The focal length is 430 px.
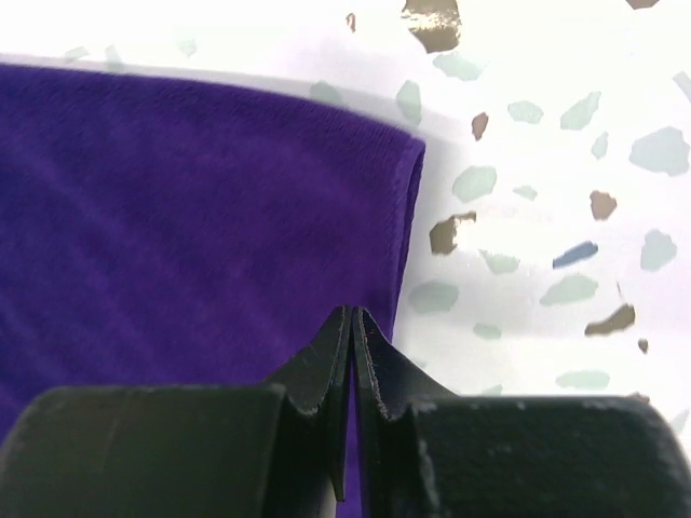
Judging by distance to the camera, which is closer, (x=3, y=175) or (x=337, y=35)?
(x=337, y=35)

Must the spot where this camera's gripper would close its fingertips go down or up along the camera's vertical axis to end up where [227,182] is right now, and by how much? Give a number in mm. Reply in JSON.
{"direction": "up", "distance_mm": 48}

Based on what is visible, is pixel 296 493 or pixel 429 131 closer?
pixel 296 493

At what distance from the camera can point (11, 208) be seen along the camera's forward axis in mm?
170

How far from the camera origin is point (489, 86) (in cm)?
13.6

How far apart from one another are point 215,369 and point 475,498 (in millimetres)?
177

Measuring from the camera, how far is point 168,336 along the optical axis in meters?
0.185

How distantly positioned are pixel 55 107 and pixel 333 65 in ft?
0.331

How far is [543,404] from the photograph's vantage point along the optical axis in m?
0.033

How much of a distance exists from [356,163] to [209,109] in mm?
53

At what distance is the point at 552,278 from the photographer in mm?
160

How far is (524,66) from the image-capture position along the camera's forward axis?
0.132m

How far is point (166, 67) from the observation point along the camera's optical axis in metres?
0.145

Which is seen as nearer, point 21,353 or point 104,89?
point 104,89

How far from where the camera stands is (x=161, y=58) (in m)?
0.144

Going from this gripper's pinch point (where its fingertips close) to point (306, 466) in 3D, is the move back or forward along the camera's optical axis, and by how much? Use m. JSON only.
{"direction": "back", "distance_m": 0.099}

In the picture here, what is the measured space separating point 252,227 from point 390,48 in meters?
0.078

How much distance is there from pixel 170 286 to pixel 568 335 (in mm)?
163

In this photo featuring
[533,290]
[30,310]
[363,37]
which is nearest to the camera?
[363,37]

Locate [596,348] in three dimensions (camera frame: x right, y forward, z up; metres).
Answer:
(0.098, 0.170, -0.033)

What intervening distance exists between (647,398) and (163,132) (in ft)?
0.718

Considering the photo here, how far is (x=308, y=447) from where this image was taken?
0.160 feet

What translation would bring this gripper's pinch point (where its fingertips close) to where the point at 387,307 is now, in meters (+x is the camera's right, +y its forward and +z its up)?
(0.014, 0.012, 0.002)

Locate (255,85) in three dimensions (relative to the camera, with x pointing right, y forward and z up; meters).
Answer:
(-0.034, 0.144, 0.061)

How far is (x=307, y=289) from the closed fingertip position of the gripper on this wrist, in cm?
2.6

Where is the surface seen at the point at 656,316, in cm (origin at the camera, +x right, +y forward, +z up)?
(11.6, 16.1, -2.0)

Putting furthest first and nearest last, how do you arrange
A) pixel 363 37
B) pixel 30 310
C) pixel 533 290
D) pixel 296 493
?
1. pixel 30 310
2. pixel 533 290
3. pixel 363 37
4. pixel 296 493
